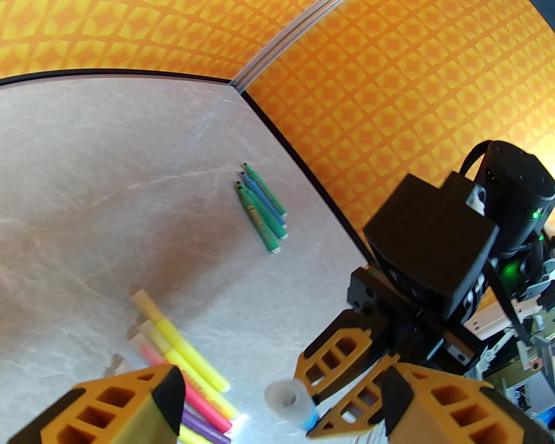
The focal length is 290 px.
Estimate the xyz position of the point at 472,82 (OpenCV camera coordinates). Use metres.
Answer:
(0.490, -0.376, 0.512)

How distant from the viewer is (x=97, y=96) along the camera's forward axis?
0.34 meters

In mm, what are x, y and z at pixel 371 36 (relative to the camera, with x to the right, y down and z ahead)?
(244, -504, 582)

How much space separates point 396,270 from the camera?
9.2cm

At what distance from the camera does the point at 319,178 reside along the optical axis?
78.1 centimetres

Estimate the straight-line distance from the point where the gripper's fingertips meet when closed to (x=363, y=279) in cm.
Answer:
10.5

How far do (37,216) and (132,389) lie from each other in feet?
0.81

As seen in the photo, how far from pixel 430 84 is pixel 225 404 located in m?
0.76

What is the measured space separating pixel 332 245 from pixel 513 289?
44.5 centimetres

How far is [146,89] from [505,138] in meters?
0.81

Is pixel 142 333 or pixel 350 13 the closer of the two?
pixel 142 333

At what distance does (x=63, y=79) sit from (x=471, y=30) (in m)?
0.89

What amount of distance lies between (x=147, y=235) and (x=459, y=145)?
700 millimetres

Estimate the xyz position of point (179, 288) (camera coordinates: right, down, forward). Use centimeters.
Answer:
(-10.4, 6.0, 30.1)

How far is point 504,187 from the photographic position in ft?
0.43

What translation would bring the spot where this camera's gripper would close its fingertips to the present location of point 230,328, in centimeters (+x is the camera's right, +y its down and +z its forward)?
(-4.8, 6.3, 22.9)

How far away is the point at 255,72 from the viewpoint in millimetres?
725

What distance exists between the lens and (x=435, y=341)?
5.37 inches

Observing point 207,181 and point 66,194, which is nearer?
point 66,194

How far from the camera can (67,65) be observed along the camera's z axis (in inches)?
12.15

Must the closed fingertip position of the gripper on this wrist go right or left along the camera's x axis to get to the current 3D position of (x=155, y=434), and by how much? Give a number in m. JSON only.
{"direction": "left", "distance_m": 0.027}

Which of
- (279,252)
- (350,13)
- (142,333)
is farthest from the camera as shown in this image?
(350,13)

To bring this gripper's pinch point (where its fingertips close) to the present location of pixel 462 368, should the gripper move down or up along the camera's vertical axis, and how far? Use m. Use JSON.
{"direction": "down", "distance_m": 0.033}

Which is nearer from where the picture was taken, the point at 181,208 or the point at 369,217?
the point at 181,208

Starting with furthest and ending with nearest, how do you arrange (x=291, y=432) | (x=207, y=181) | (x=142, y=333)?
(x=207, y=181)
(x=291, y=432)
(x=142, y=333)

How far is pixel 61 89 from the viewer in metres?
0.29

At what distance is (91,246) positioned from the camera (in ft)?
0.81
